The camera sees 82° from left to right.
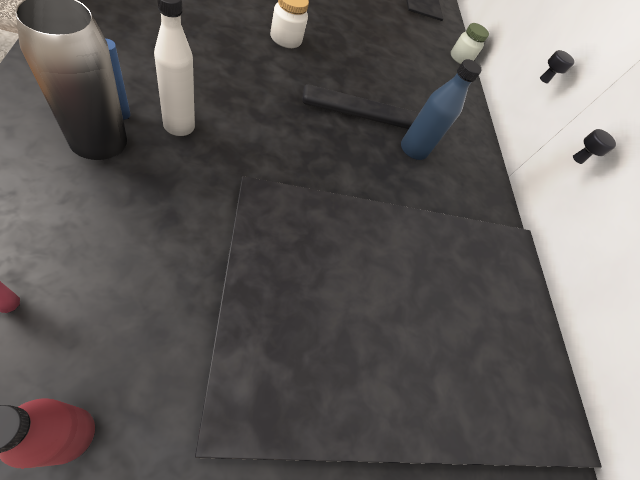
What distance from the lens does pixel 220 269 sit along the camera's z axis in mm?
586

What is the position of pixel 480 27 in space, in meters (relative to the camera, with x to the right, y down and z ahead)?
(0.450, -0.596, 1.033)

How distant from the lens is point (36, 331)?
1.572ft

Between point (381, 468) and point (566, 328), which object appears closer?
point (381, 468)

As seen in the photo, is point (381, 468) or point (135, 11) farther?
point (135, 11)

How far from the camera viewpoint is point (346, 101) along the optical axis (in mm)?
827

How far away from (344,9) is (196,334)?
988 millimetres

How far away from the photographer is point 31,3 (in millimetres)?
463

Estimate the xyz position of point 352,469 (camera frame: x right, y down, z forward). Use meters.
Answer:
(0.044, 0.312, 0.500)

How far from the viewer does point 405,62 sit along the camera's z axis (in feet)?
3.317

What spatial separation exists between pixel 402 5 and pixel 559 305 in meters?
0.998

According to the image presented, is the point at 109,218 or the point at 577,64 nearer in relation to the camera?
the point at 109,218

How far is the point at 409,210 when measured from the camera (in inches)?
28.89

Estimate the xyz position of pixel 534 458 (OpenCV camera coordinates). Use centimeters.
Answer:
(32.6, 33.2, 56.0)

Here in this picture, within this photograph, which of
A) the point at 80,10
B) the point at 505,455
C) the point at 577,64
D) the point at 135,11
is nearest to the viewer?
the point at 80,10

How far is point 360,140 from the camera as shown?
815 millimetres

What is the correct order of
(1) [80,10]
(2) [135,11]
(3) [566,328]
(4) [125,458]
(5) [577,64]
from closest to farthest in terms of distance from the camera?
(4) [125,458]
(1) [80,10]
(3) [566,328]
(5) [577,64]
(2) [135,11]

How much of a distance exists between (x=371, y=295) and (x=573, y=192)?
45.2 cm

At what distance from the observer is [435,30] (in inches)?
44.93

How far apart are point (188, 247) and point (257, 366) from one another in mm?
218

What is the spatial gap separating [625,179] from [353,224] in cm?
46.0

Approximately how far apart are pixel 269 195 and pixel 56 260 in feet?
1.097

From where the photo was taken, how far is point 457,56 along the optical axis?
42.10 inches
